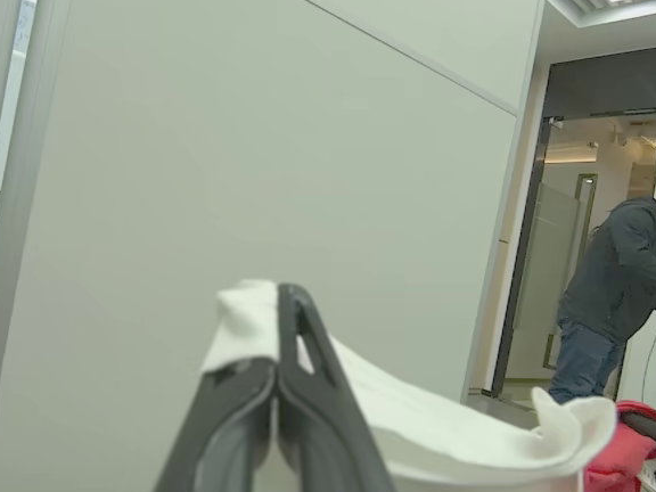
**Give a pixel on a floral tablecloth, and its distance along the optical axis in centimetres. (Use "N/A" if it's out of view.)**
N/A

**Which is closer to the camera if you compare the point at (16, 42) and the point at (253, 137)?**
point at (16, 42)

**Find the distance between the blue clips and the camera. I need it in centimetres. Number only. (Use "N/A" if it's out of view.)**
N/A

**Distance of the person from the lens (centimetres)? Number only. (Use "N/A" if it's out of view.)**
276.3

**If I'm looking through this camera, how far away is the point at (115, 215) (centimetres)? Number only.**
73.8

